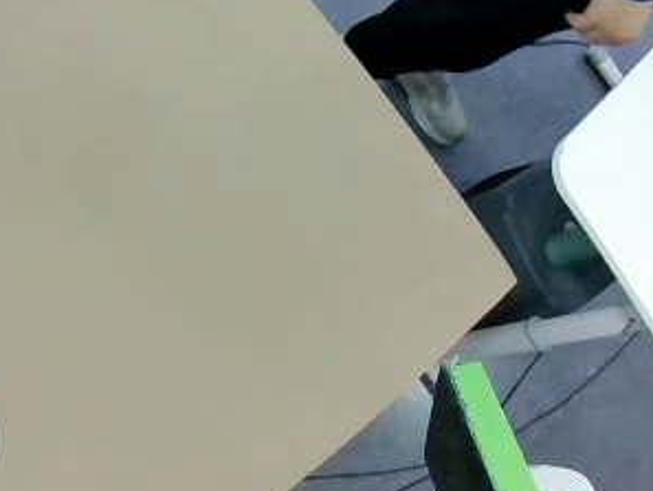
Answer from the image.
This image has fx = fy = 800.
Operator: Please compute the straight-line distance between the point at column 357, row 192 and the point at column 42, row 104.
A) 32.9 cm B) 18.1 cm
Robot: A)
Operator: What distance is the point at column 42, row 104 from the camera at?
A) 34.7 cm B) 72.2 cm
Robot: B)
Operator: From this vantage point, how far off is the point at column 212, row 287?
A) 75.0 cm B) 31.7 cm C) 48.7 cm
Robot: A)
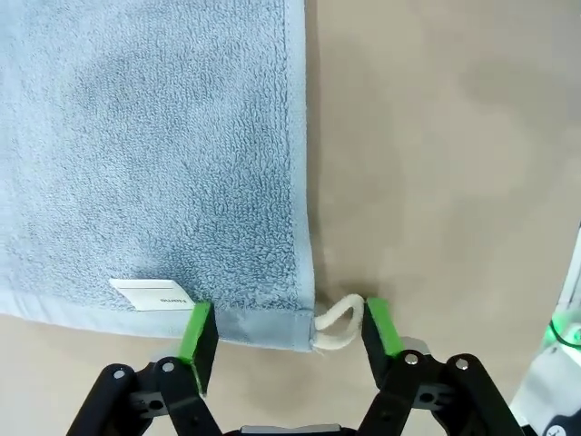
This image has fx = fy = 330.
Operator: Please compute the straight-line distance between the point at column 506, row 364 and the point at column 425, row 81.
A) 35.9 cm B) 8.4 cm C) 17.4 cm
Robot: C)
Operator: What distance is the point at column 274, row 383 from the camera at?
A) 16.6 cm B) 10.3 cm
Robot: A)
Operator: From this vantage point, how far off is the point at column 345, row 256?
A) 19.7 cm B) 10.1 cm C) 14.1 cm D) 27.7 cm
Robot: C)
